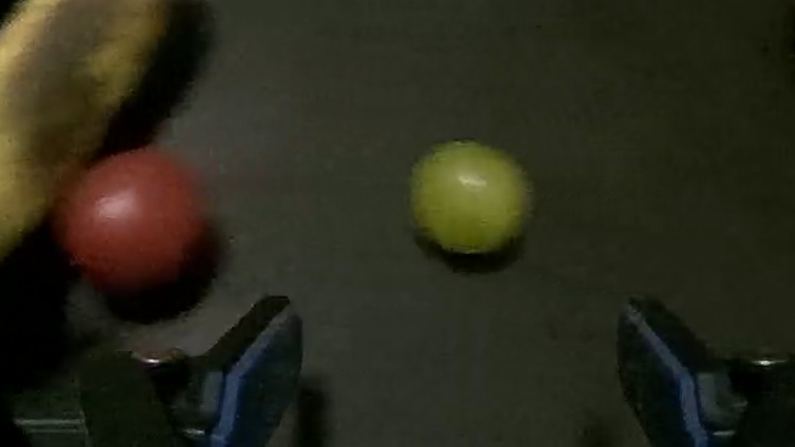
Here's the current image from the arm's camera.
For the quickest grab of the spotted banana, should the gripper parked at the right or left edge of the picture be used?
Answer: Left
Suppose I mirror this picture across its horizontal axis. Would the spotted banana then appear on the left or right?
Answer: Left
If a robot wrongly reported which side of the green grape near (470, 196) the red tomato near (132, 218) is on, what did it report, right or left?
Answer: Right
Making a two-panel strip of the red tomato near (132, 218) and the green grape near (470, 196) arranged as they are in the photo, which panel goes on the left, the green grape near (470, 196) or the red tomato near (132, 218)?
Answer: The red tomato
